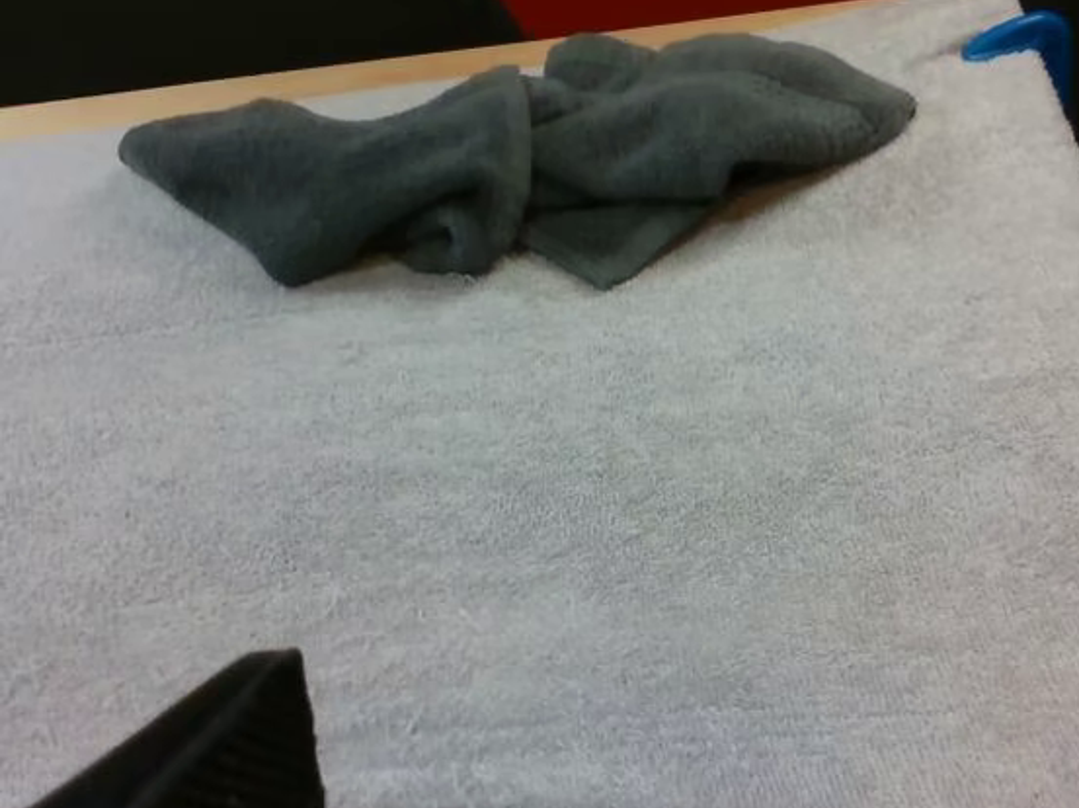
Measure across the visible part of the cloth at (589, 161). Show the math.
Real size ≈ 33.1 cm
Edge pixels: (231, 233), (910, 98)
Size in pixels = sqrt((910 - 231)^2 + (233 - 98)^2) = 692 px
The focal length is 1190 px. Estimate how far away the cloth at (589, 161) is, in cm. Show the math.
Distance = focal length * real size / size in pixels = 1190 * 33.1 / 692 = 56.9 cm
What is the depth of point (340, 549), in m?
0.437
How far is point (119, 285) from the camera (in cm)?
57.7
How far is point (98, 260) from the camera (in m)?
0.595
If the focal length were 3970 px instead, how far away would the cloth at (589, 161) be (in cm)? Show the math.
Distance = focal length * real size / size in pixels = 3970 * 33.1 / 692 = 189.9 cm
